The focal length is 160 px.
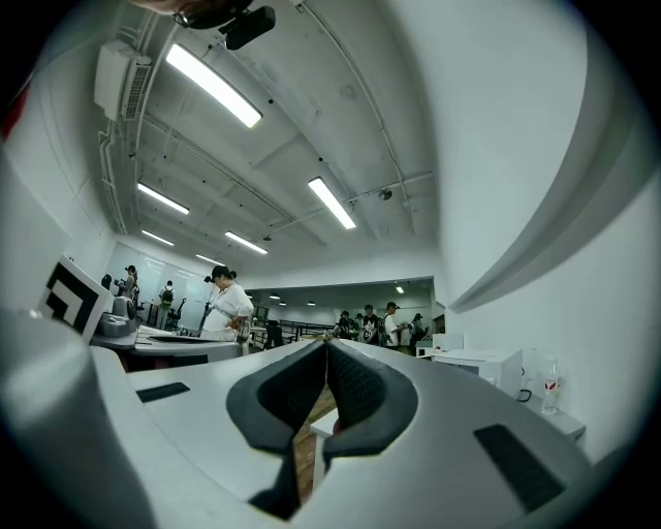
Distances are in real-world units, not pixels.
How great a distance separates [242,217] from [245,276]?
3.499 m

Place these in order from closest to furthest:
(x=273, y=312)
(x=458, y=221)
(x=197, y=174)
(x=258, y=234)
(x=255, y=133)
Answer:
(x=458, y=221), (x=255, y=133), (x=197, y=174), (x=258, y=234), (x=273, y=312)

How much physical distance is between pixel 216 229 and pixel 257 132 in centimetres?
412.2

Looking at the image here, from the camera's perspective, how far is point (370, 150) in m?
1.786

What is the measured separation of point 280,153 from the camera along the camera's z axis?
202.3 cm

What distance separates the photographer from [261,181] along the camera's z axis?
254.0cm

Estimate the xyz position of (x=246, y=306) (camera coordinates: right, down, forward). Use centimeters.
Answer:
(-72.3, 39.0, 125.2)

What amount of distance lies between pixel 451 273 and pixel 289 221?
11.293ft

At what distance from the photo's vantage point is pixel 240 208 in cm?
350.6

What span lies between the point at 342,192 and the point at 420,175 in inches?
52.72

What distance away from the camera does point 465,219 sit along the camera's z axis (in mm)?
1026

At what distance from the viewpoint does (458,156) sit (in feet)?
2.618

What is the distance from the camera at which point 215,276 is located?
1.378m

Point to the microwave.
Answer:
[480,371]

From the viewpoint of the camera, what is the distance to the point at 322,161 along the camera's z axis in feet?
6.957

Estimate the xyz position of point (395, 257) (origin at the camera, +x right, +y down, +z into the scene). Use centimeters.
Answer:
(143.1, -8.5, 325.0)

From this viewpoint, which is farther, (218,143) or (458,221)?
(218,143)

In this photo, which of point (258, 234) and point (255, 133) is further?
point (258, 234)
